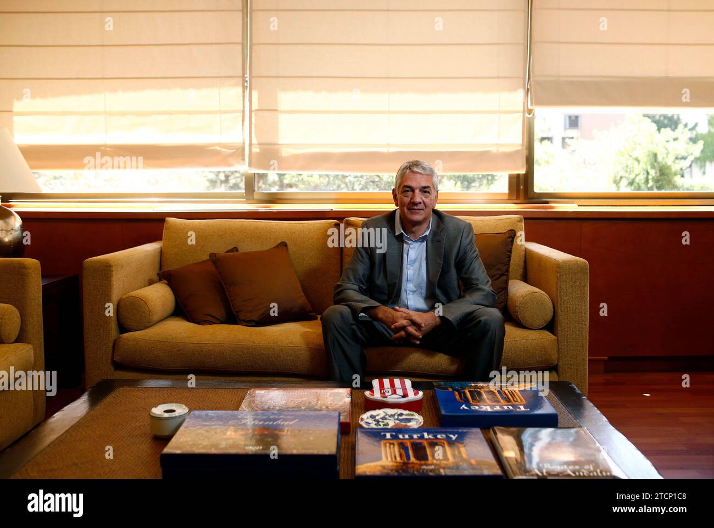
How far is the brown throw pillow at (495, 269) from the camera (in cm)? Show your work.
Endpoints: (493, 233), (504, 312)
Physical span ≈ 35.7 cm
Span in the image = sqrt((504 - 493)^2 + (312 - 233)^2) = 80 px
Focal length ≈ 640 px
Depth = focal length * physical span / span in the image = 640 * 35.7 / 80 = 285.6 cm
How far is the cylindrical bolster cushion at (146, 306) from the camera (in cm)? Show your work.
Endpoints: (117, 319), (174, 296)
Physical span ≈ 25.2 cm
Span in the image = sqrt((174 - 117)^2 + (319 - 296)^2) = 61 px
Depth = focal length * physical span / span in the image = 640 * 25.2 / 61 = 264.4 cm
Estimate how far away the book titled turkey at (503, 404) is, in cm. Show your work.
Endpoints: (438, 404), (551, 405)
Physical span ≈ 29.3 cm
Span in the image = sqrt((551 - 438)^2 + (405 - 404)^2) = 113 px
Depth = focal length * physical span / span in the image = 640 * 29.3 / 113 = 165.9 cm
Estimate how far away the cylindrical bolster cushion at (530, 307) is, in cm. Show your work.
Endpoints: (529, 284), (529, 329)
Physical span ≈ 17.9 cm
Span in the image = 329 - 284 = 45 px
Depth = focal length * physical span / span in the image = 640 * 17.9 / 45 = 254.6 cm
